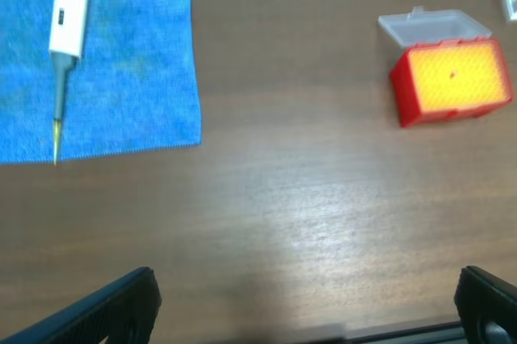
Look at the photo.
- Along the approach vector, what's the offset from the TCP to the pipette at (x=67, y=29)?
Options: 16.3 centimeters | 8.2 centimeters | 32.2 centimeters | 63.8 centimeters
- 32.2 centimeters
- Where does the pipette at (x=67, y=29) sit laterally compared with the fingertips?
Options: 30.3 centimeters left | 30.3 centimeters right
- 30.3 centimeters left
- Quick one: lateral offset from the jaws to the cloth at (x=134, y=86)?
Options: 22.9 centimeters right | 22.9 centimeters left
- 22.9 centimeters left
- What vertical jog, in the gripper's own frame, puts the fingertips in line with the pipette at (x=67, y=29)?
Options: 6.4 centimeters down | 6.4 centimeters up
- 6.4 centimeters up
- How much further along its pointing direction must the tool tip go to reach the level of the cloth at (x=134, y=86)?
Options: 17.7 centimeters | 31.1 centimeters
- 31.1 centimeters
